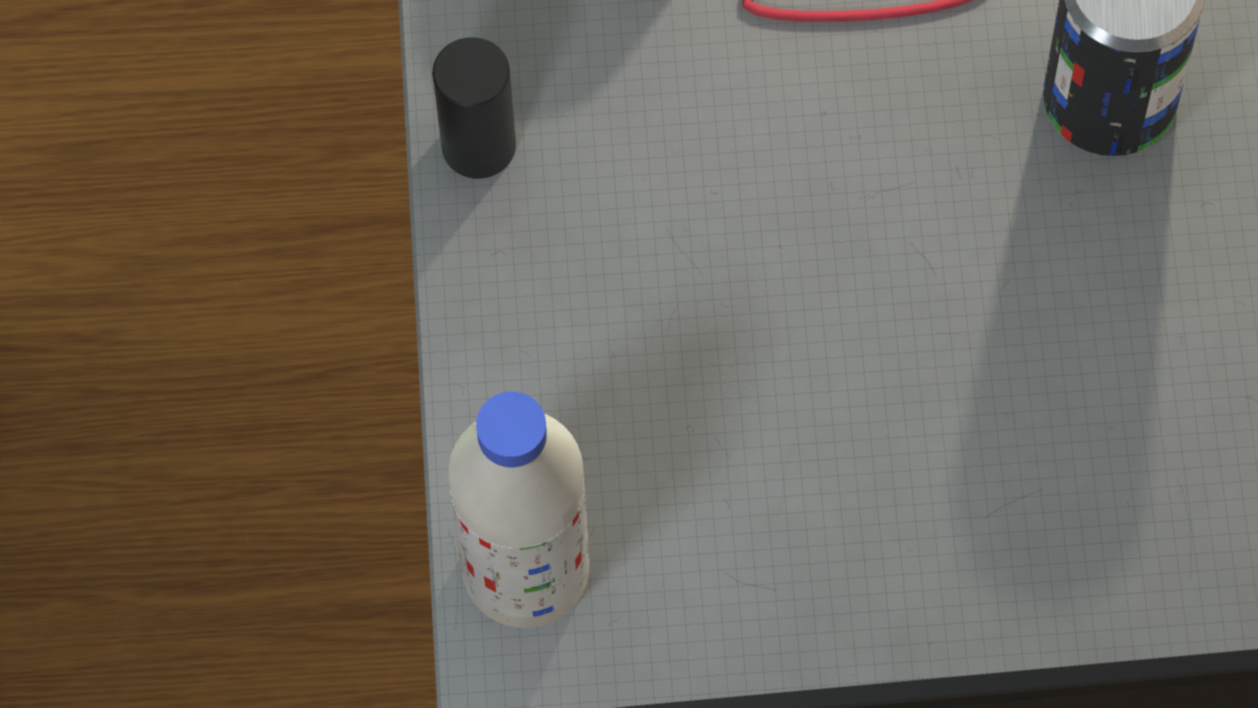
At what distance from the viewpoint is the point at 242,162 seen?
3043 millimetres

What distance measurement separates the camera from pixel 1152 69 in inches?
76.29

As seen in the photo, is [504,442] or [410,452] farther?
[410,452]

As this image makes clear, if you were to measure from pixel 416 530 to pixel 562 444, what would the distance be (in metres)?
1.124

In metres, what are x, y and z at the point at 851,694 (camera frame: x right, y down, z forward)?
(0.080, 0.122, 1.488)

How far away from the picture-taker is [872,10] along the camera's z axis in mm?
2054

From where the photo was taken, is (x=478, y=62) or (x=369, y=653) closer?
(x=478, y=62)

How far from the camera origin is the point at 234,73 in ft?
10.076

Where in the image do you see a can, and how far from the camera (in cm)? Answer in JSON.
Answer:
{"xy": [1118, 71], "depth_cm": 193.8}

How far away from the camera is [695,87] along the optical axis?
80.48 inches

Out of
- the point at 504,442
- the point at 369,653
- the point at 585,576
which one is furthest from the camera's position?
the point at 369,653

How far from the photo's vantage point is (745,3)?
2.056 metres

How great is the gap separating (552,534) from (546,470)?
42 millimetres

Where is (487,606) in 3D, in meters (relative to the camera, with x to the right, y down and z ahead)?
(-0.065, 0.117, 1.925)

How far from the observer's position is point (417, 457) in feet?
9.688

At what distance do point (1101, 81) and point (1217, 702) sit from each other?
0.501 metres

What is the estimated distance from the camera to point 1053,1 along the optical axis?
2.060 m

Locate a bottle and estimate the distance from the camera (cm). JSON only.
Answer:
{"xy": [519, 513], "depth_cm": 181.1}

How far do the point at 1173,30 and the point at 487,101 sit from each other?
0.321 m
